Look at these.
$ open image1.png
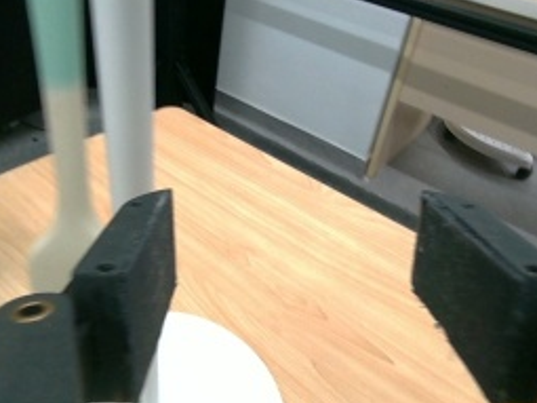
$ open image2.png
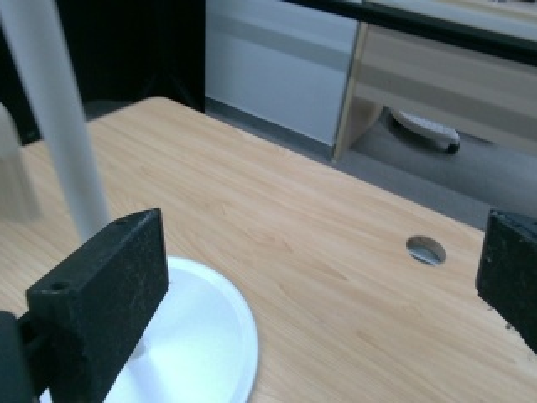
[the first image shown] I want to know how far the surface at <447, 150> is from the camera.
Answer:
7ft.
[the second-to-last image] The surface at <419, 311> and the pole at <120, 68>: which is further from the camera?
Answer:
The surface at <419, 311>.
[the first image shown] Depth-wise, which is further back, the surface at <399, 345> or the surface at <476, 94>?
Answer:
The surface at <476, 94>.
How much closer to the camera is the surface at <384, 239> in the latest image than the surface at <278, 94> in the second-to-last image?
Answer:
4ft.
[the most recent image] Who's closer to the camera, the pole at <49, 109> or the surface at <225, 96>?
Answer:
The pole at <49, 109>.
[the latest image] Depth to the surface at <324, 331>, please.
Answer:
1ft.
